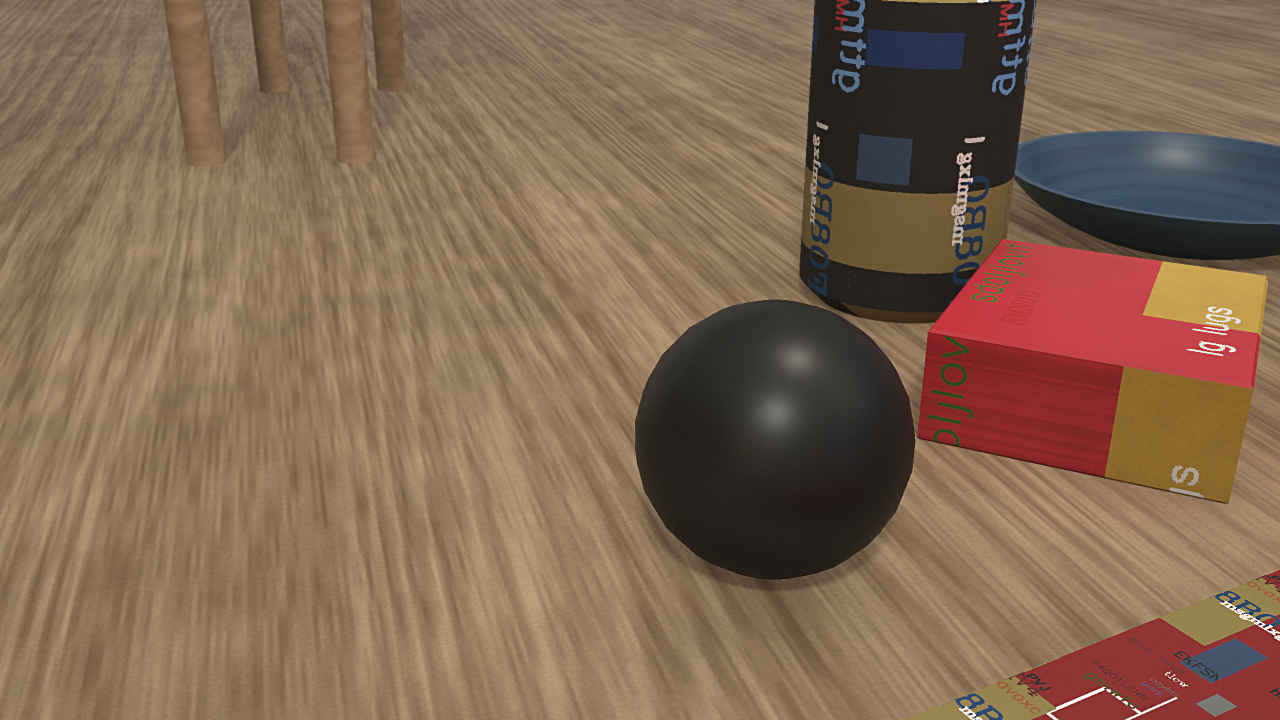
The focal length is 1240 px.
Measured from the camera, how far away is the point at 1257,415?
1.079 feet

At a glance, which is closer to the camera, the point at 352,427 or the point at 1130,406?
the point at 1130,406

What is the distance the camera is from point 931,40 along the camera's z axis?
34.9cm

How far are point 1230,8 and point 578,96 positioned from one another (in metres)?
0.673

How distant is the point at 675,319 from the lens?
0.392 metres

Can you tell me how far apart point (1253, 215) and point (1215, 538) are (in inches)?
10.24

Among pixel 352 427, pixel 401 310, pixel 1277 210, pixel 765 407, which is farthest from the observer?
pixel 1277 210

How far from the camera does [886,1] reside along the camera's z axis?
1.144ft

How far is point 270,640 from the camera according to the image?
0.237m

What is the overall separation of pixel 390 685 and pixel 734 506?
0.232ft

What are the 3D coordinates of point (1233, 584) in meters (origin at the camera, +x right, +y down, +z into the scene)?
(0.123, 0.046, 0.255)

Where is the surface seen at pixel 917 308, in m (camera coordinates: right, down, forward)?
(0.085, -0.016, 0.381)

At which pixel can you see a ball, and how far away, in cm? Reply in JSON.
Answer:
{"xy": [774, 439], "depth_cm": 22.5}

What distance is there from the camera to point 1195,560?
0.264 metres

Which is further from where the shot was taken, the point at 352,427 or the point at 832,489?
the point at 352,427

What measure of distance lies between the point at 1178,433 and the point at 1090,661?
8.9 cm

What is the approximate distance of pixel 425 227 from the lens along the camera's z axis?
48.1 centimetres

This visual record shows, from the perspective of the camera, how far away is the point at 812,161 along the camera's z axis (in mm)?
388
